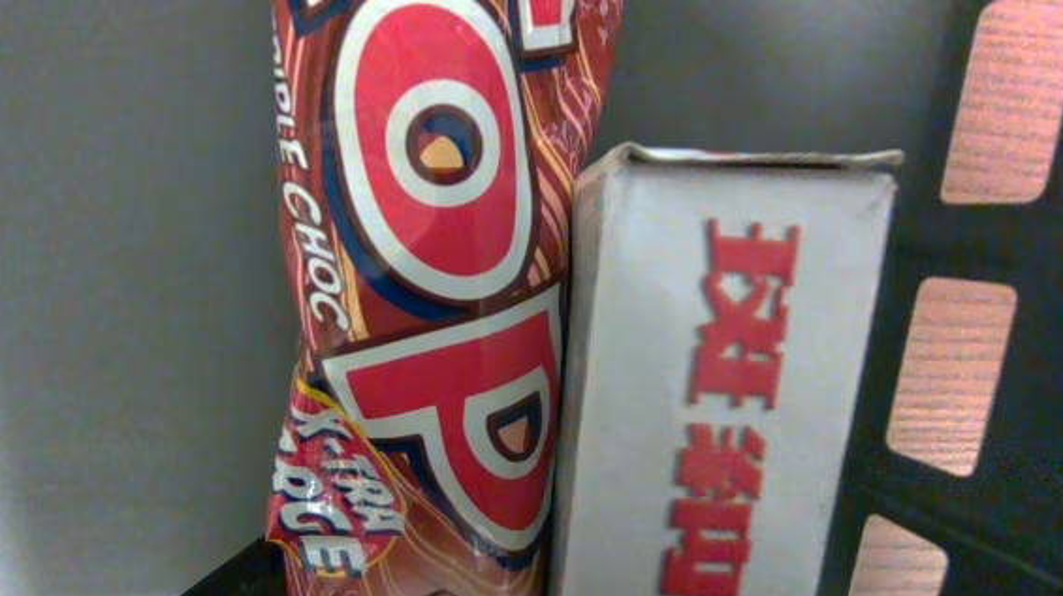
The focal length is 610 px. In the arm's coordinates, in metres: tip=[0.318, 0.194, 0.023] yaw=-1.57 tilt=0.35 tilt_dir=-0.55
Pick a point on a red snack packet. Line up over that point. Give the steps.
Red snack packet: at (439, 91)
Where the gripper would land: (478, 554)
Error right in the image ~ -0.009 m
Error up in the image ~ 0.063 m
Image right, in the arm's axes = (cos(yaw), sin(yaw)) = (cos(-1.57), sin(-1.57)) = (0.001, -1.000)
Image up, in the arm's axes = (-sin(yaw), cos(yaw)) = (1.000, 0.001)
Move = error right * image right + error up * image up = -0.009 * (0.001, -1.000) + 0.063 * (1.000, 0.001) = (0.063, 0.009) m
New position = tip + move = (0.318, 0.194) + (0.063, 0.009) = (0.381, 0.203) m
Distance to move = sqrt(0.063**2 + 0.009**2) = 0.064 m
Lined up already (within 0.02 m)? 0.064 >= 0.02, so no
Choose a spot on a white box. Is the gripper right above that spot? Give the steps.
White box: at (670, 203)
Where the gripper would land: (478, 554)
Error right in the image ~ 0.010 m
Error up in the image ~ 0.052 m
Image right, in the arm's axes = (cos(yaw), sin(yaw)) = (cos(-1.57), sin(-1.57)) = (0.001, -1.000)
Image up, in the arm's axes = (-sin(yaw), cos(yaw)) = (1.000, 0.001)
Move = error right * image right + error up * image up = 0.010 * (0.001, -1.000) + 0.052 * (1.000, 0.001) = (0.052, -0.010) m
New position = tip + move = (0.318, 0.194) + (0.052, -0.010) = (0.370, 0.184) m
Distance to move = sqrt(0.052**2 + (-0.010)**2) = 0.053 m
Lined up (within 0.02 m)? 0.053 >= 0.02, so no
